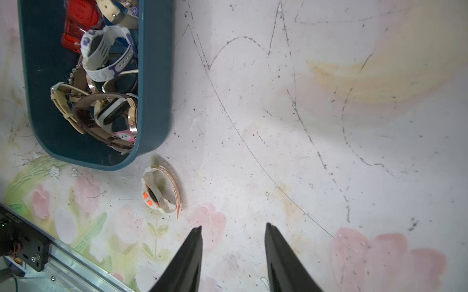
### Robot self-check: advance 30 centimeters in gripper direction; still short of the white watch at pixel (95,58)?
no

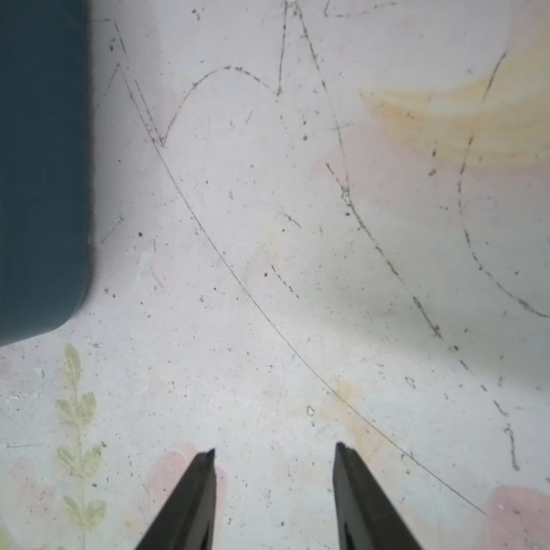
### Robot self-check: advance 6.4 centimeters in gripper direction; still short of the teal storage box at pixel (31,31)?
yes

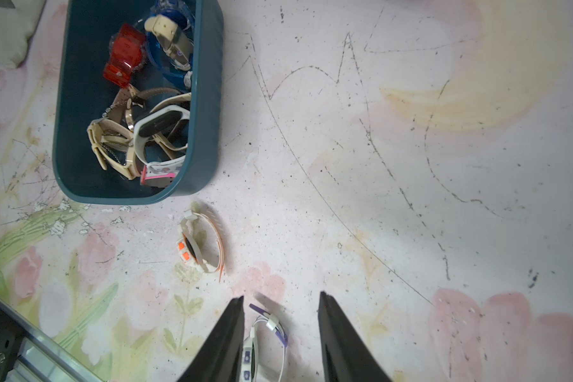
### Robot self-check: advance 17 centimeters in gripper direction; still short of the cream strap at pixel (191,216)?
no

